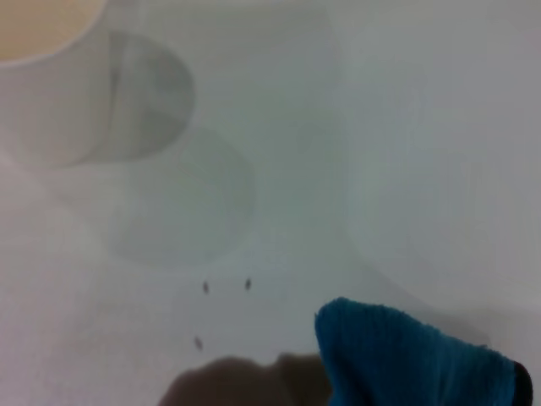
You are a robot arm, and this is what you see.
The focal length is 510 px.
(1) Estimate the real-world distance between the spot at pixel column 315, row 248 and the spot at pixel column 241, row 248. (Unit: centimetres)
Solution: 3.4 cm.
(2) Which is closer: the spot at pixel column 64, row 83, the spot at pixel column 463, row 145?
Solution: The spot at pixel column 64, row 83.
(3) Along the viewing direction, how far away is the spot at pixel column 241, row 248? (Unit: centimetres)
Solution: 22.5 cm.
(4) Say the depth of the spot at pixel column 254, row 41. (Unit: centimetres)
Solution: 26.7 cm.
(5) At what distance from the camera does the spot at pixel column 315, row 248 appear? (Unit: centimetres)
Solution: 23.0 cm.
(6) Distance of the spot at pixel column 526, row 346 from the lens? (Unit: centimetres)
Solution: 22.9 cm.
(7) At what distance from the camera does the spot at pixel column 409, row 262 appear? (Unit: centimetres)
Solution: 23.5 cm.
